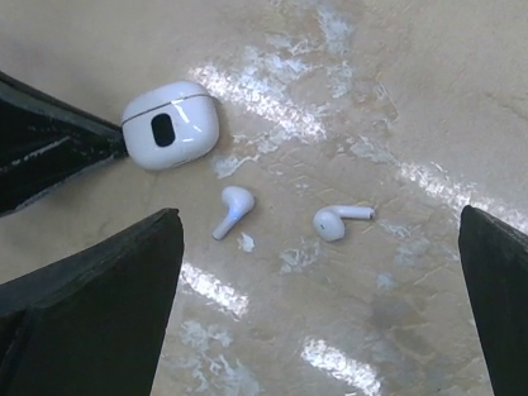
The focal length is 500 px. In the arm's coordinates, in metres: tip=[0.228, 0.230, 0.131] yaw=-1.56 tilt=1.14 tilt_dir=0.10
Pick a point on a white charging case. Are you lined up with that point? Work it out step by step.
White charging case: pixel (171, 120)
Going straight down, the gripper lands at: (364, 248)
Offset right in the image ≈ -0.100 m
Offset up in the image ≈ 0.068 m
Image right, in the arm's axes = (cos(yaw), sin(yaw)) = (cos(-1.56), sin(-1.56)) = (0.011, -1.000)
Image up, in the arm's axes = (-sin(yaw), cos(yaw)) = (1.000, 0.011)
Move = offset right × image right + offset up × image up = -0.100 × (0.011, -1.000) + 0.068 × (1.000, 0.011) = (0.067, 0.101) m
Target = tip + move = (0.228, 0.230) + (0.067, 0.101) = (0.295, 0.331) m
Distance to move = √(0.067² + 0.101²) = 0.121 m
Lined up (within 0.02 m)? 0.121 ≥ 0.02, so no
